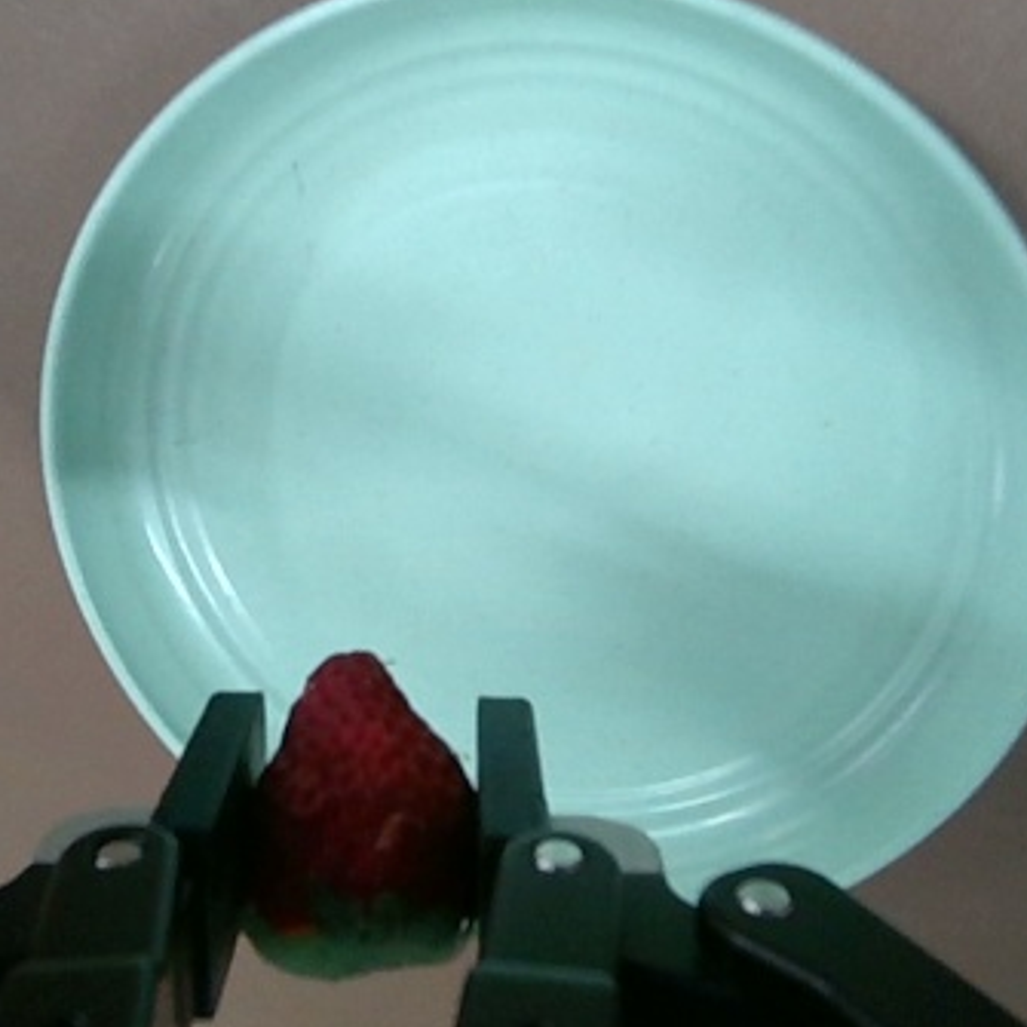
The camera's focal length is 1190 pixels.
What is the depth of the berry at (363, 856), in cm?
13.9
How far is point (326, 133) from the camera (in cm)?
23.2
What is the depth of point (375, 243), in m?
0.241
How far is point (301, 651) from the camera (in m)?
0.270
